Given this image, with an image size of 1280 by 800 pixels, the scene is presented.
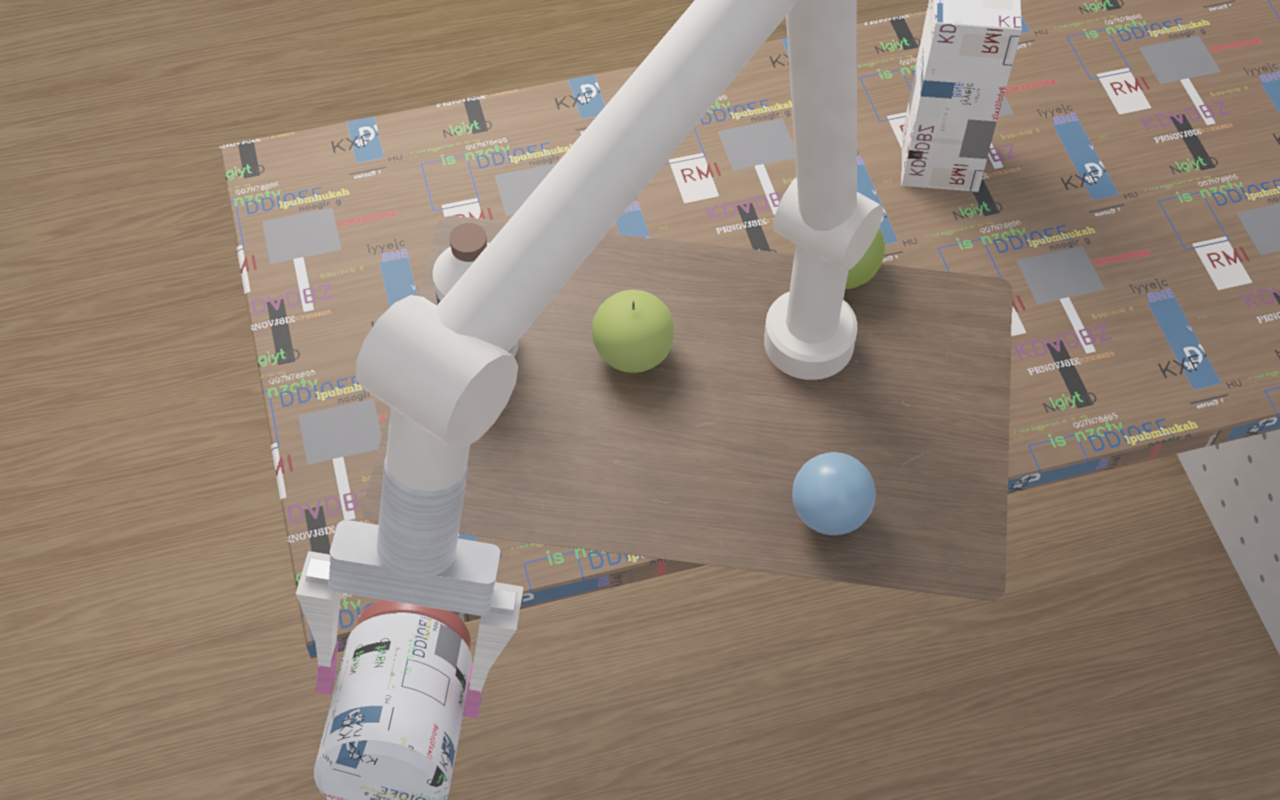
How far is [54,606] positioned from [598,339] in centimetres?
114.0

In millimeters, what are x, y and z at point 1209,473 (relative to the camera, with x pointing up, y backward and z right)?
(-100, -2290, 774)

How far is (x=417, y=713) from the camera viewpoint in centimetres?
107.0

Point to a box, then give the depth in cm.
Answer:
(958, 91), 147.2 cm

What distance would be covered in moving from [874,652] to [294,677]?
0.755 metres

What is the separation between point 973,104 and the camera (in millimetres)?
1484

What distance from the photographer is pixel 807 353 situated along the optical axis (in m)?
1.437

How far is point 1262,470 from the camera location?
2.147m

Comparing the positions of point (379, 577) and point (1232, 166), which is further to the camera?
point (1232, 166)

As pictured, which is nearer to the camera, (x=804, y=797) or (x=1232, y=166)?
(x=1232, y=166)

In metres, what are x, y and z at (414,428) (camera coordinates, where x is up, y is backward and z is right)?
(-0.016, -0.921, -0.123)

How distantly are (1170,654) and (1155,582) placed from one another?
10.5 cm

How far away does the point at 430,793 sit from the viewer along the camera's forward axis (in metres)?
1.070

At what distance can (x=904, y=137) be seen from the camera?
5.229 ft

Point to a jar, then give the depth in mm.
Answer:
[396, 706], 1068 mm

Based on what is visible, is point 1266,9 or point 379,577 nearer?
point 379,577

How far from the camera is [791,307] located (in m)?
1.422

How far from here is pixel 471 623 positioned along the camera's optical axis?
2.225 metres

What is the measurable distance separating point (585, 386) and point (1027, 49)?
593 mm
